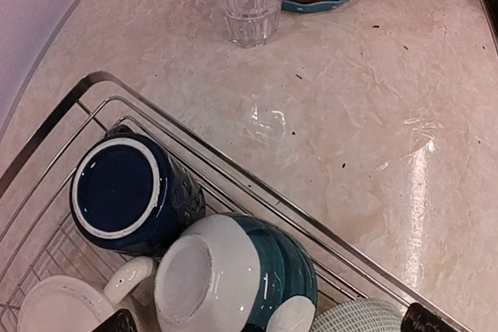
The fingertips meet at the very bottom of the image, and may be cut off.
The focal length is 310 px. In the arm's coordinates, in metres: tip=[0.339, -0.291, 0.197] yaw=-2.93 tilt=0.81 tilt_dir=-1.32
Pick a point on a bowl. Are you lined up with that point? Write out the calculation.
Bowl: pixel (235, 283)
Going straight down, the gripper lands at: (273, 311)
Offset right in the image ≈ -0.020 m
Offset up in the image ≈ 0.017 m
Image right, in the arm's axes = (cos(yaw), sin(yaw)) = (cos(-2.93), sin(-2.93)) = (-0.978, -0.210)
Image up, in the arm's axes = (-sin(yaw), cos(yaw)) = (0.210, -0.978)
Move = offset right × image right + offset up × image up = -0.020 × (-0.978, -0.210) + 0.017 × (0.210, -0.978) = (0.023, -0.012) m
Target = tip + move = (0.339, -0.291) + (0.023, -0.012) = (0.362, -0.303) m
Length of the move = √(0.023² + (-0.012)²) = 0.026 m
Lined up (within 0.02 m)? 0.026 ≥ 0.02, so no
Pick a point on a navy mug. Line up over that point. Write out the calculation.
Navy mug: pixel (135, 198)
Going straight down, the gripper lands at: (273, 311)
Offset right in the image ≈ -0.087 m
Offset up in the image ≈ 0.067 m
Image right, in the arm's axes = (cos(yaw), sin(yaw)) = (cos(-2.93), sin(-2.93)) = (-0.978, -0.210)
Image up, in the arm's axes = (-sin(yaw), cos(yaw)) = (0.210, -0.978)
Move = offset right × image right + offset up × image up = -0.087 × (-0.978, -0.210) + 0.067 × (0.210, -0.978) = (0.099, -0.047) m
Target = tip + move = (0.339, -0.291) + (0.099, -0.047) = (0.438, -0.338) m
Length of the move = √(0.099² + (-0.047)²) = 0.110 m
Lined up before moving (within 0.02 m)? 0.110 ≥ 0.02, so no
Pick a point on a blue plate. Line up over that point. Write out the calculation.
Blue plate: pixel (329, 5)
Going straight down, the gripper lands at: (273, 311)
Offset right in the image ≈ 0.083 m
Offset up in the image ≈ 0.351 m
Image right, in the arm's axes = (cos(yaw), sin(yaw)) = (cos(-2.93), sin(-2.93)) = (-0.978, -0.210)
Image up, in the arm's axes = (-sin(yaw), cos(yaw)) = (0.210, -0.978)
Move = offset right × image right + offset up × image up = 0.083 × (-0.978, -0.210) + 0.351 × (0.210, -0.978) = (-0.007, -0.361) m
Target = tip + move = (0.339, -0.291) + (-0.007, -0.361) = (0.332, -0.652) m
Length of the move = √((-0.007)² + (-0.361)²) = 0.361 m
Lined up before moving (within 0.02 m)? 0.361 ≥ 0.02, so no
